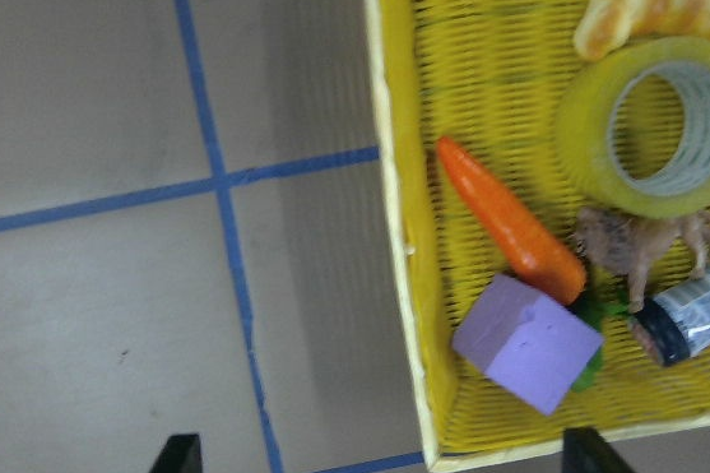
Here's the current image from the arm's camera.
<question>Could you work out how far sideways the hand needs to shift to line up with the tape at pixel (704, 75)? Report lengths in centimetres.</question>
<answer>right: 21.5</answer>
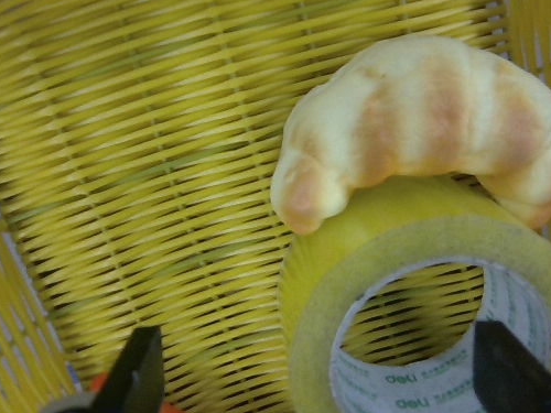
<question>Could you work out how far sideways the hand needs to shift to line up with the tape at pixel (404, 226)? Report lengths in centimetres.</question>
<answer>right: 3.0</answer>
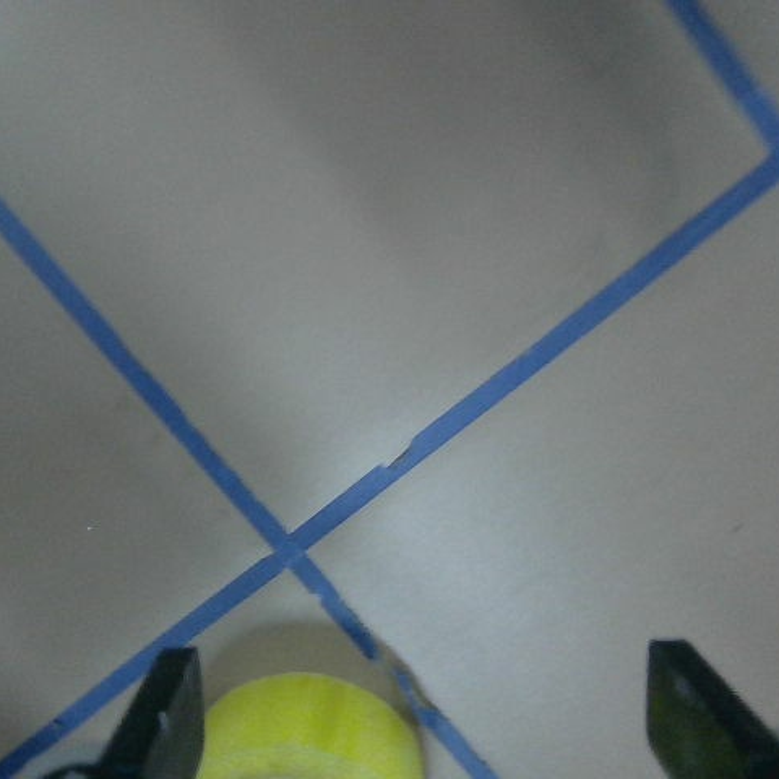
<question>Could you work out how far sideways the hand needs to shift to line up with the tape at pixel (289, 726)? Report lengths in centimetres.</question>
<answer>left: 4.2</answer>
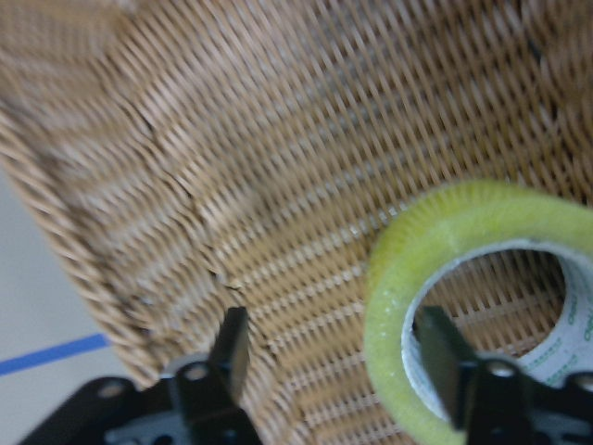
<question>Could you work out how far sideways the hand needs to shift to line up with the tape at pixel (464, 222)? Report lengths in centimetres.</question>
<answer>right: 4.6</answer>
